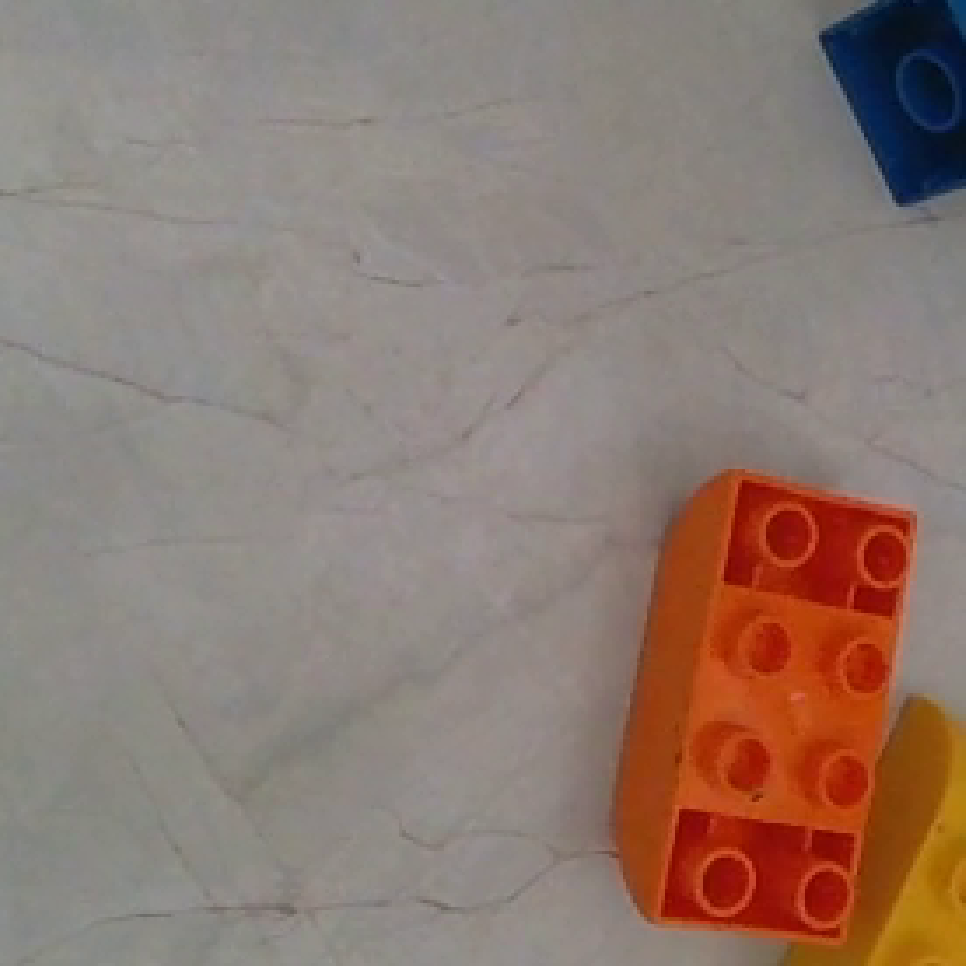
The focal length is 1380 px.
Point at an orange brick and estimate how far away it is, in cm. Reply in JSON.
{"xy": [771, 701], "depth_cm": 19.3}
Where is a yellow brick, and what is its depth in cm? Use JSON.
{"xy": [929, 918], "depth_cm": 20.0}
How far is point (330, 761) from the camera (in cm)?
19.2
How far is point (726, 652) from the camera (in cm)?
19.0
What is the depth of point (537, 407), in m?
0.20
